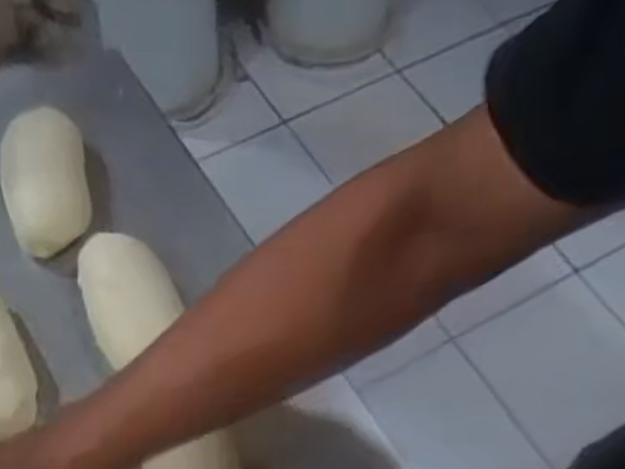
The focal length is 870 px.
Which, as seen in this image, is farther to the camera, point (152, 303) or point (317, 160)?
point (317, 160)

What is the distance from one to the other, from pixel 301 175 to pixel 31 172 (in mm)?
1289

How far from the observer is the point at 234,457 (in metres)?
0.587

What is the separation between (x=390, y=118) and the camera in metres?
2.093

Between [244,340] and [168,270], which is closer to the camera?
[244,340]

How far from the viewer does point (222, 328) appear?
1.476ft

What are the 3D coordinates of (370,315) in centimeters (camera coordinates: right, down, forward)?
(2.9, 4.2, 44.8)

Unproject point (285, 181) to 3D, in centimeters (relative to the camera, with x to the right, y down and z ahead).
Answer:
(-6.5, -11.7, 196.8)

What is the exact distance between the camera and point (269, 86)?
198.8cm

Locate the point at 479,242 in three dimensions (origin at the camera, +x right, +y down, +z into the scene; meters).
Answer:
(0.078, 0.004, 0.423)

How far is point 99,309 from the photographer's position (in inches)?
26.14

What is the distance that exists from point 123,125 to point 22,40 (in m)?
1.492

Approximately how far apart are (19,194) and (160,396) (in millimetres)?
320

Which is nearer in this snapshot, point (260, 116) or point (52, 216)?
point (52, 216)

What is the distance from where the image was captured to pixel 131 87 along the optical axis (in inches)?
33.71

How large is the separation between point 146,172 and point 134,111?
3.88 inches

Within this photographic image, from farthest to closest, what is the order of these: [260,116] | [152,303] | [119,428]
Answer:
[260,116] > [152,303] > [119,428]

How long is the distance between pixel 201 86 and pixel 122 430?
63.03 inches

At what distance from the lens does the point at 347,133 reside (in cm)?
202.4

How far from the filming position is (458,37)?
2.161 m

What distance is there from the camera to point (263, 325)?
44.4 centimetres

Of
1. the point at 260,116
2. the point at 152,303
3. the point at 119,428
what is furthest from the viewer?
the point at 260,116

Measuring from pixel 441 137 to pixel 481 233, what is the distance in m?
0.057
